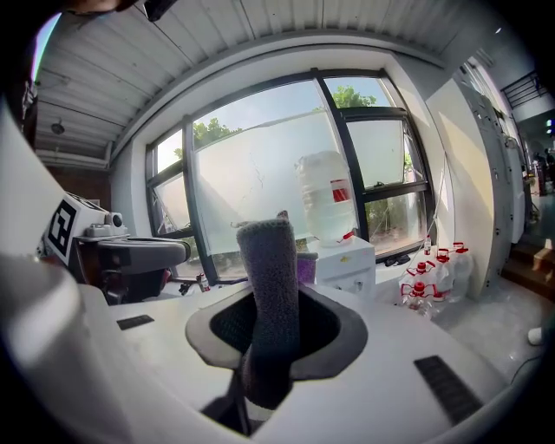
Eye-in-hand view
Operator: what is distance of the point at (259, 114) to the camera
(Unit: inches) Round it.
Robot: about 47 in
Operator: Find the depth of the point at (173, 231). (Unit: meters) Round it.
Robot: about 1.61 m
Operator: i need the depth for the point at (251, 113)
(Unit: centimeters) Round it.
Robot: about 121 cm
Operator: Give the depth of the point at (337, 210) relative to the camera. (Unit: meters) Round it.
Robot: about 0.57 m
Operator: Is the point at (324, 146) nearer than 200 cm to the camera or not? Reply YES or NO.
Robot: YES
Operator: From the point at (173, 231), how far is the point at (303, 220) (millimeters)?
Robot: about 1829 mm
